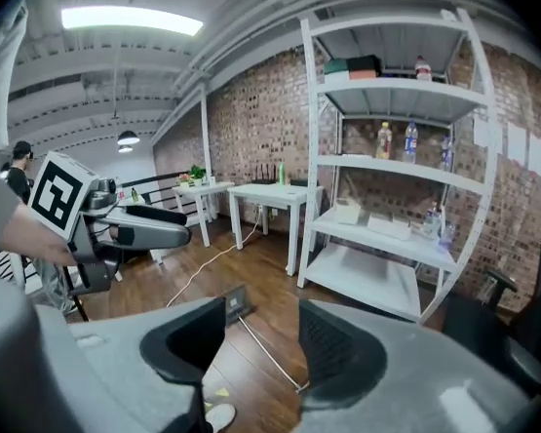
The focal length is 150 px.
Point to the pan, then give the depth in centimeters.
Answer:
(234, 304), 91.1 centimeters

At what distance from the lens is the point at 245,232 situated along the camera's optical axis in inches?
83.24

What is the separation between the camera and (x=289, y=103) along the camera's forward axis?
1399 millimetres

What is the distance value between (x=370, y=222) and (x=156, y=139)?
6.57m

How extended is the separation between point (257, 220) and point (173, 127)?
146.62 inches

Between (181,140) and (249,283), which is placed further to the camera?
(181,140)

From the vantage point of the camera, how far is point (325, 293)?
3.617 feet

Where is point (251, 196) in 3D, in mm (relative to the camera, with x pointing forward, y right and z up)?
(1310, -165, 180)

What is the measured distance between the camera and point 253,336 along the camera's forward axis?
2.471 ft

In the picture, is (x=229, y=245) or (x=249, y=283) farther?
(x=229, y=245)

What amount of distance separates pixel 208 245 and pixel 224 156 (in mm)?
1454

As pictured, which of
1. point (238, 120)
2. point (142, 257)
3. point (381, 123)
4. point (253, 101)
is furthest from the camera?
point (238, 120)

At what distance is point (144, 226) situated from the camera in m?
0.13

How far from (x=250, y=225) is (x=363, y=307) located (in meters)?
1.82

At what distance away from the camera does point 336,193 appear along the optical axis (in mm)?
1347

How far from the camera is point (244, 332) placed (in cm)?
78.3

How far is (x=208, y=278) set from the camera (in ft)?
4.08

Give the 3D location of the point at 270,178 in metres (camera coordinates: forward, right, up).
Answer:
(1.818, 0.002, 0.469)
